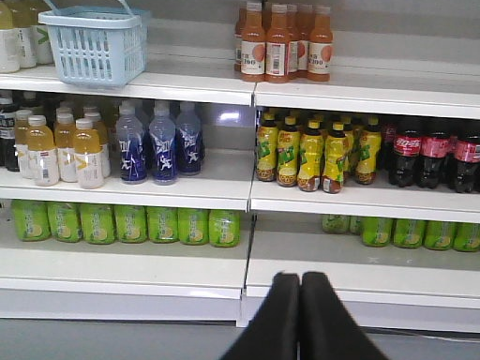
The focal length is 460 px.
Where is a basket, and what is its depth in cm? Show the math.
Position in the image: (76, 27)
Opposite edges: (48, 34), (146, 41)
Apparent size = sqrt((146 - 48)**2 + (41 - 34)**2) = 98 px
Real size ~ 21.5 cm
Distance = focal length * real size / apparent size = 460 * 21.5 / 98 = 100.9 cm
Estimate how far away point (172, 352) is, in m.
1.326
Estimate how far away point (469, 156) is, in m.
1.281
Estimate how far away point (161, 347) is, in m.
1.333
